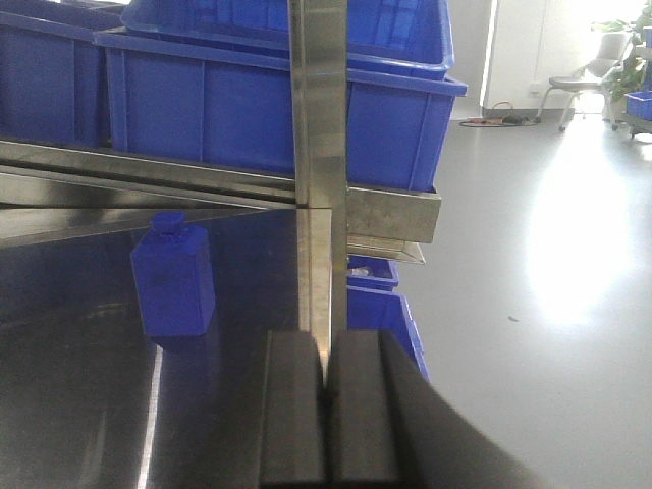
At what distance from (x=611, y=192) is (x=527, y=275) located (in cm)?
126.4

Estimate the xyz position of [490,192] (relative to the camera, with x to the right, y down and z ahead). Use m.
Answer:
(0.972, -0.214, 2.962)

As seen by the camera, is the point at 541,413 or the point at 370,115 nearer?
the point at 370,115

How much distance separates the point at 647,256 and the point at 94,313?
7.763ft

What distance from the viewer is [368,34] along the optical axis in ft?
3.06

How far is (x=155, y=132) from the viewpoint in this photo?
0.67 m

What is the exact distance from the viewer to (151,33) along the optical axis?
24.66 inches

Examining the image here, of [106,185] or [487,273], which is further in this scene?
[487,273]

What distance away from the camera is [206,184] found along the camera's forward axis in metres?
0.67

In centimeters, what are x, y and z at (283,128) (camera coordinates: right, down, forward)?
(-5.5, -13.2, 66.7)

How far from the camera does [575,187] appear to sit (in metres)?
2.99

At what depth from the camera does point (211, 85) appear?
64.7cm

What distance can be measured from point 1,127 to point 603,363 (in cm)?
161.9

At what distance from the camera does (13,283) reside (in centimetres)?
45.2

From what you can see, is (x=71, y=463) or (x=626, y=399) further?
(x=626, y=399)

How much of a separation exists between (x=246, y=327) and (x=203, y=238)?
0.247ft

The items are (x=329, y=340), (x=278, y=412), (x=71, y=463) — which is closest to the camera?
(x=278, y=412)

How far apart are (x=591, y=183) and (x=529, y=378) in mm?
2001

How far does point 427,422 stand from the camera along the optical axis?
0.08 m

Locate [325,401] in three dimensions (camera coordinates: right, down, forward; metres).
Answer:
(0.000, 0.031, 0.091)

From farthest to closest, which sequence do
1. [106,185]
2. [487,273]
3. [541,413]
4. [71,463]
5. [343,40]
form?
[487,273] > [541,413] > [106,185] > [343,40] > [71,463]

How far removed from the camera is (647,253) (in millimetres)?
2196

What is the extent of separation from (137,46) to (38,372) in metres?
0.43
